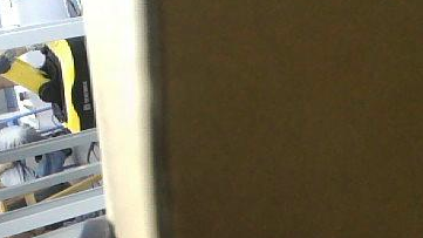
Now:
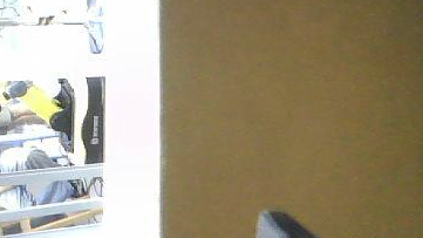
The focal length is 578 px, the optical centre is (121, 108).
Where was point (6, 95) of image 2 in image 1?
out of view
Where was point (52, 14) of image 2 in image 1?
out of view
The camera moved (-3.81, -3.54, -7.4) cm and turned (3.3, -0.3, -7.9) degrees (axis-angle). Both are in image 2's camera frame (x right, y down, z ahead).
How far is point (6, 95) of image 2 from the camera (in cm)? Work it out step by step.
Same point in image 1: out of view, so can't triangulate
Depth ~ 470.1 cm
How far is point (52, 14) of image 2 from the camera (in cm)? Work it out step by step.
Same point in image 1: out of view, so can't triangulate
Depth ~ 540.4 cm
